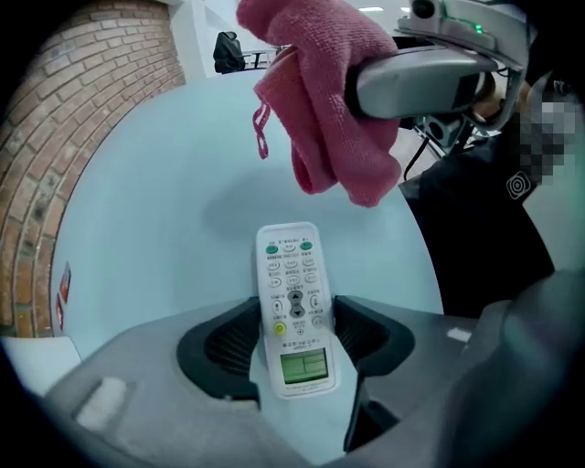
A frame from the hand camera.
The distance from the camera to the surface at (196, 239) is 0.11 meters.
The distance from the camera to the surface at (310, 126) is 0.05 meters.
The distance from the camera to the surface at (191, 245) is 0.11 meters.
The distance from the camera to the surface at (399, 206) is 0.15 meters.
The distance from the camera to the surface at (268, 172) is 0.15 meters.
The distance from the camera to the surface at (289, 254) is 0.10 meters.
